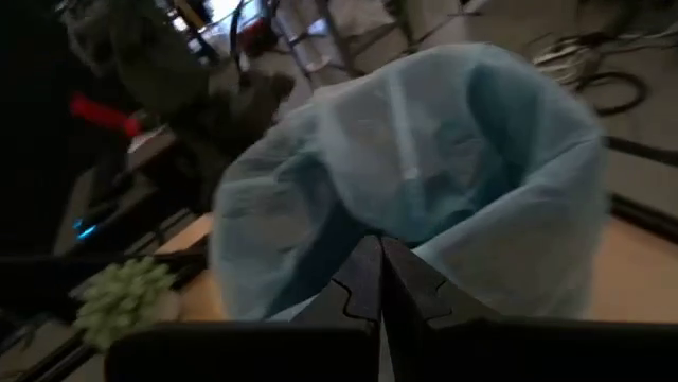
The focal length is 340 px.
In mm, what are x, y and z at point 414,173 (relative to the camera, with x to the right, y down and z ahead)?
(55, -16, 258)

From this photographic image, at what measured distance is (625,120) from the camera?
1662 millimetres

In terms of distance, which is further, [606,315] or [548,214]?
[606,315]

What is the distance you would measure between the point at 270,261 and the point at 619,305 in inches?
14.08

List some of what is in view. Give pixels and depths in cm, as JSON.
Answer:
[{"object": "bag", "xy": [425, 181], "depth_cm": 26.2}]

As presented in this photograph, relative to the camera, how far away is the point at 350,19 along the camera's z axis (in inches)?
101.45

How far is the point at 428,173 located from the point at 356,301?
0.212 meters

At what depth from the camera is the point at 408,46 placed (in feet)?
9.418

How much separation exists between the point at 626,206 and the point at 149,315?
2.295ft

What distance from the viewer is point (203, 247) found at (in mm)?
670

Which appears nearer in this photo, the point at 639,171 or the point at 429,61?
the point at 429,61

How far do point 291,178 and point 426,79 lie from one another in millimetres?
132

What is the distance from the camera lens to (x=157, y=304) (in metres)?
0.565

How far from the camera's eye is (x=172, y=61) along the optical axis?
1.245 feet

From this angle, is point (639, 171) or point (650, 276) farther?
point (639, 171)

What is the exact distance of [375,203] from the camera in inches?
10.40

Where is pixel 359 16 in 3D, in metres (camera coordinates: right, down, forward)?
(0.127, -1.360, 2.567)

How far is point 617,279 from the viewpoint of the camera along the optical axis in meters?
0.359
